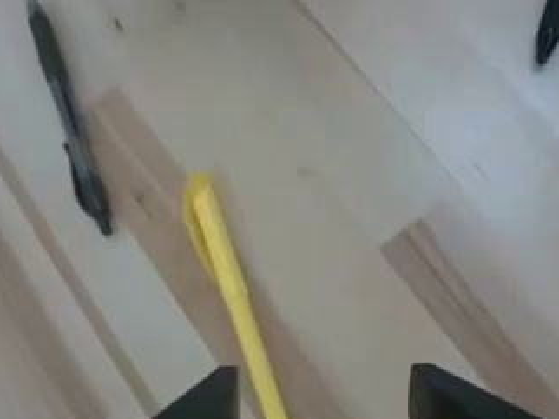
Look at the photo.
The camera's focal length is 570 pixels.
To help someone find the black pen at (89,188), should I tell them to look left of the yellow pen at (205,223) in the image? yes
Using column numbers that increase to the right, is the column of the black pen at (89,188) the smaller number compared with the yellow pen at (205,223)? yes
